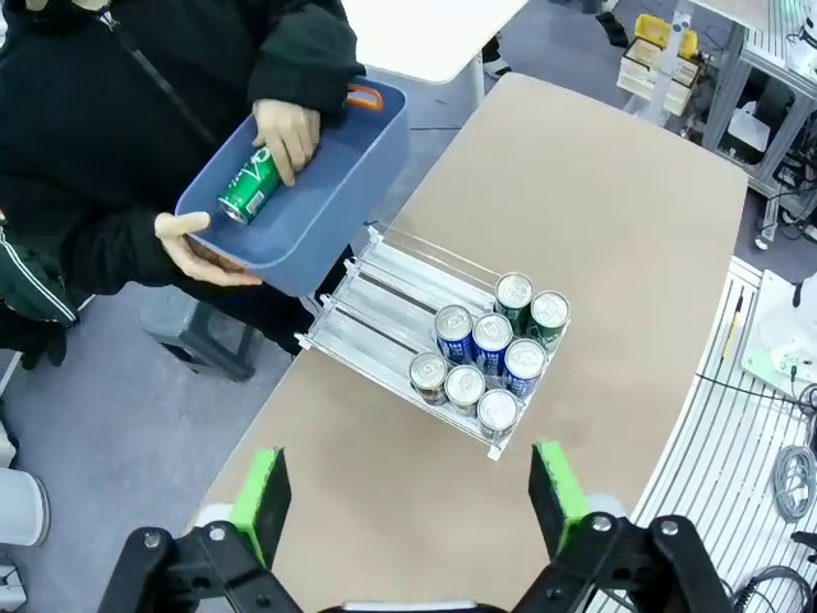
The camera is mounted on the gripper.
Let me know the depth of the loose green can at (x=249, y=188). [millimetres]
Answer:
About 532 mm
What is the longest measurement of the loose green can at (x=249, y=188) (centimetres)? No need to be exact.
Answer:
About 9 cm
